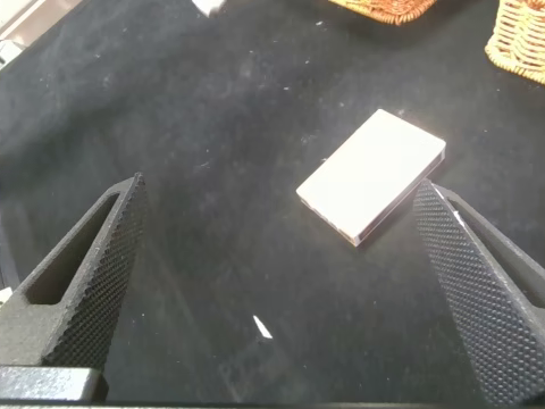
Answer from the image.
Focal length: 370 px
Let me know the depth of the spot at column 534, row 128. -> 26.6 cm
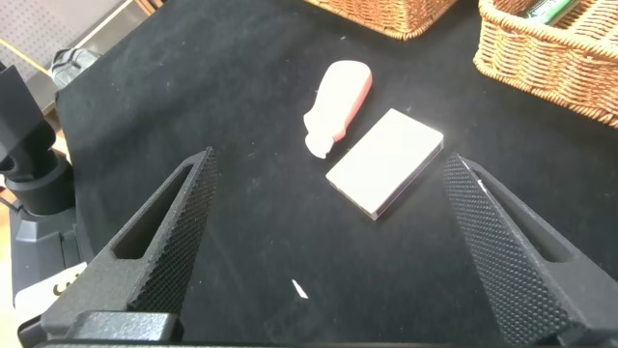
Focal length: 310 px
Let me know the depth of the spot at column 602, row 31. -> 28.3 cm
